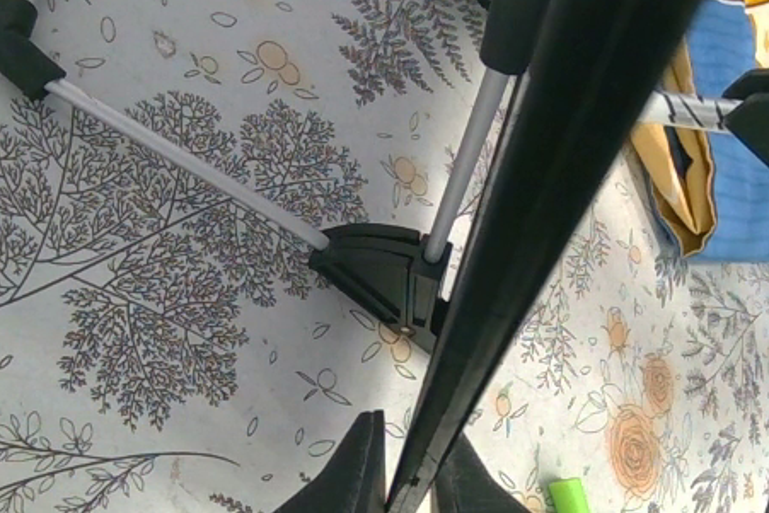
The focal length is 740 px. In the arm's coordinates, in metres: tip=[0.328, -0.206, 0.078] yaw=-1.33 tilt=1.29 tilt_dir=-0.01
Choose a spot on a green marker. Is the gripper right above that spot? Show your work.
Green marker: pixel (565, 489)
Where the gripper would land: (241, 467)
Offset right in the image ≈ 0.136 m
Offset up in the image ≈ 0.005 m (measured in the arm's xy plane; from this camera angle, the point appears below the landing spot)
Image right, in the arm's axes = (cos(yaw), sin(yaw)) = (cos(-1.33), sin(-1.33)) = (0.238, -0.971)
Image up, in the arm's axes = (-sin(yaw), cos(yaw)) = (0.971, 0.238)
Move = offset right * image right + offset up * image up = 0.136 * (0.238, -0.971) + 0.005 * (0.971, 0.238) = (0.037, -0.131) m
Target = tip + move = (0.328, -0.206) + (0.037, -0.131) = (0.365, -0.337) m
Distance to move = sqrt(0.037^2 + (-0.131)^2) = 0.136 m
Lined up (within 0.02 m)? 0.136 >= 0.02, so no
